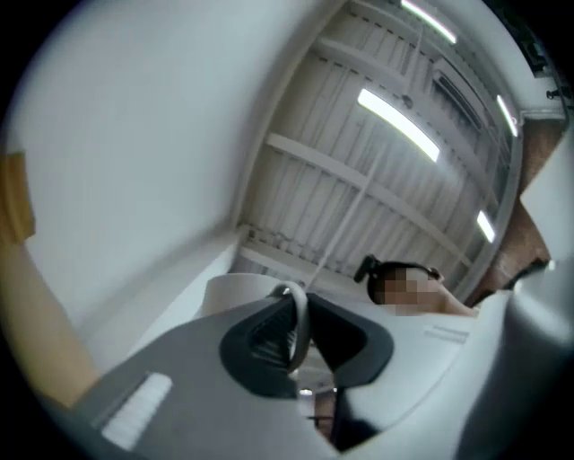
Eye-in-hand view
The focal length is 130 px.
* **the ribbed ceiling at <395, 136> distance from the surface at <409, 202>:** 1.06 meters
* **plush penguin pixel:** no plush penguin visible
